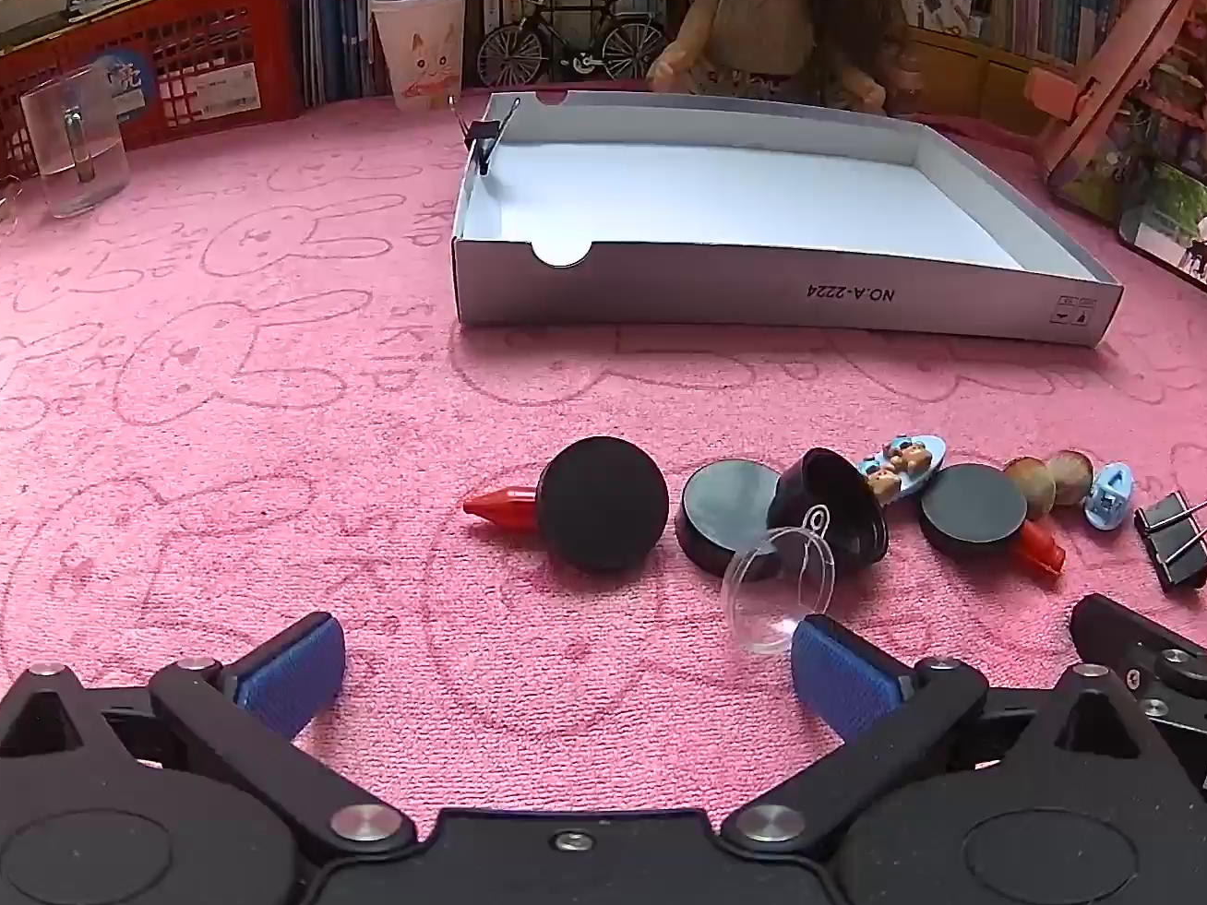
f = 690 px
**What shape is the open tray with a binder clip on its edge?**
Rectangular

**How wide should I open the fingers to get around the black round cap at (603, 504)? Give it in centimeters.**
Approx. 3.3 cm.

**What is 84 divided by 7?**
84 divided by 7 is 12.

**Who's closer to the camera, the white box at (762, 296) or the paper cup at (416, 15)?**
The white box.

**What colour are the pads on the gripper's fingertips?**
Blue

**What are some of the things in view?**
There is an open box, a model bicycle, a glass mug, binder clips, round lids and a clear plastic piece with a loop.

